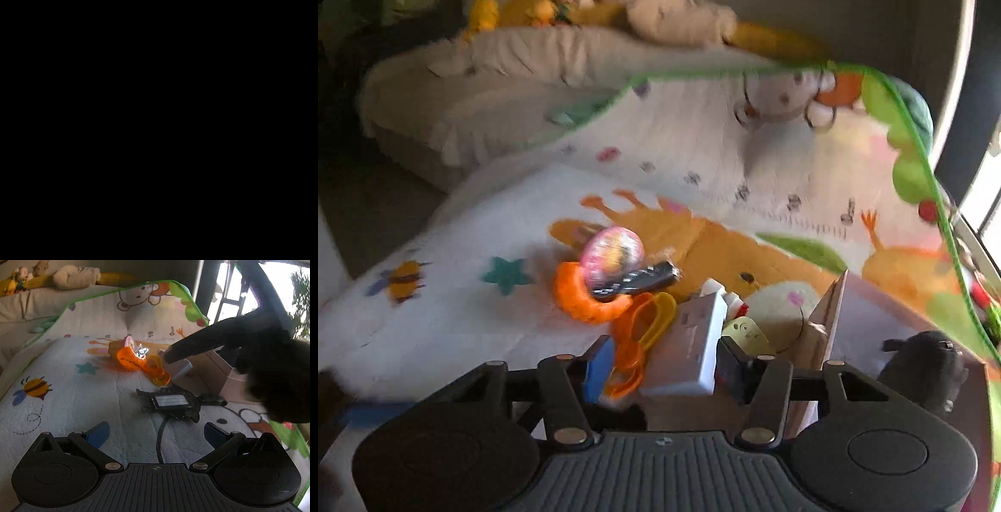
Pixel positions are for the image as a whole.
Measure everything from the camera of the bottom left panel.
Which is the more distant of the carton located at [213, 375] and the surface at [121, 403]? The carton located at [213, 375] is deeper.
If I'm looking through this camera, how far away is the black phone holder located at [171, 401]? 21.6 cm from the camera.
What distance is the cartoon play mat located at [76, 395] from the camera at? Around 17.9 cm.
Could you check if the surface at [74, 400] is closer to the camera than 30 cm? Yes
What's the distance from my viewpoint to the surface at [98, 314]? Roughly 62.3 cm.
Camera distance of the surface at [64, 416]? It's about 14.4 cm away.
